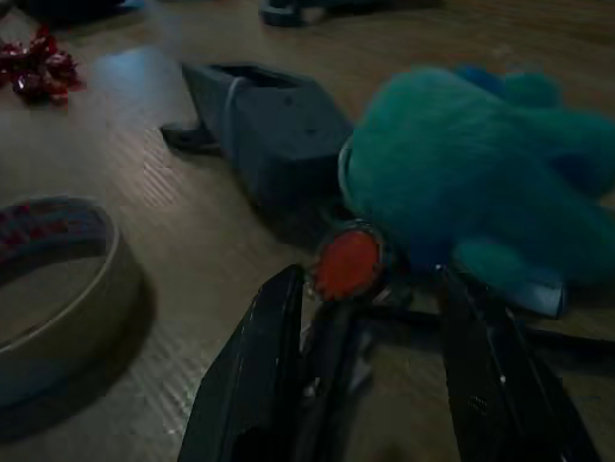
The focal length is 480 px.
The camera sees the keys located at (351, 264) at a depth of 178 millimeters.
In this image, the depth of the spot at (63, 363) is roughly 170 millimeters.
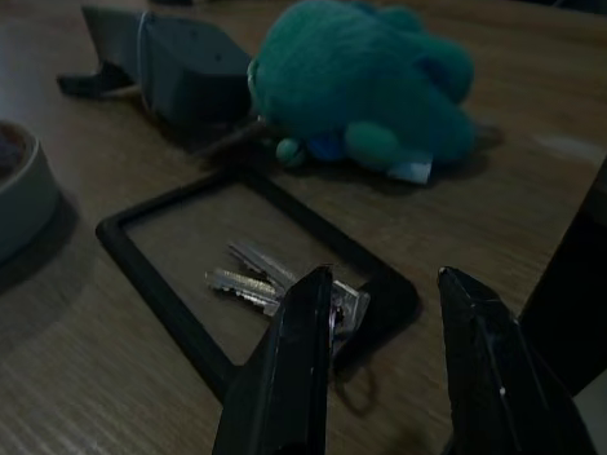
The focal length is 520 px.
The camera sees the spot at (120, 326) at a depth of 165 millimeters.
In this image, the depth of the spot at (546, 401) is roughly 69 millimeters.
